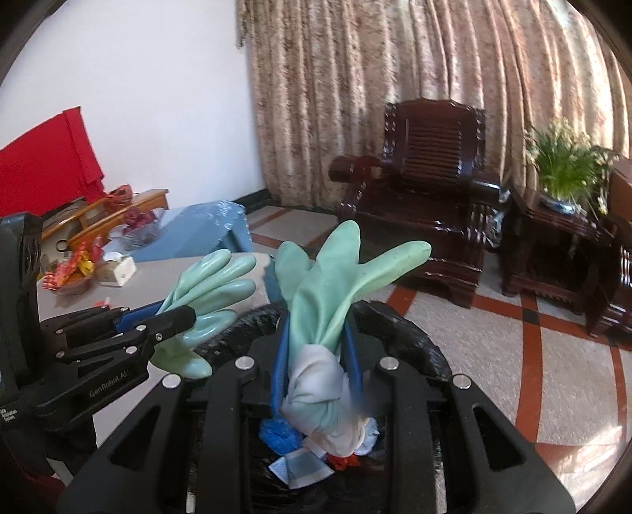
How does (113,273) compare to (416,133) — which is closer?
(113,273)

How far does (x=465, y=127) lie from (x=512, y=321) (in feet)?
3.75

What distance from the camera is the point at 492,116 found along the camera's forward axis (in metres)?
1.06

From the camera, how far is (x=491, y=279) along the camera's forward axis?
3.693 feet

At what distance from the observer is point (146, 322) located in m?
0.12

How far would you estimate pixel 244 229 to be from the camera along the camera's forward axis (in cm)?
119.2

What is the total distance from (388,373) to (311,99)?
227.7 centimetres

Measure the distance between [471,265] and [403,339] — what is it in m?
0.84

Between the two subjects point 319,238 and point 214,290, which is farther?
point 319,238

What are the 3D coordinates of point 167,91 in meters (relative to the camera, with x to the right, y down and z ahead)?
(-1.314, -1.470, 1.425)

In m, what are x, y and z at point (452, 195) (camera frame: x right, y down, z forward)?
(0.839, -0.397, 1.312)

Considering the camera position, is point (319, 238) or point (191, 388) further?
point (319, 238)

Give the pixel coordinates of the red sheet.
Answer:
[47, 154]

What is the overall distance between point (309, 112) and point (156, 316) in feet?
7.26

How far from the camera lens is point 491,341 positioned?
2.572ft

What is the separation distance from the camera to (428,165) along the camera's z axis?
1.36 m

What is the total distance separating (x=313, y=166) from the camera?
212.6 cm

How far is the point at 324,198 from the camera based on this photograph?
220.7cm
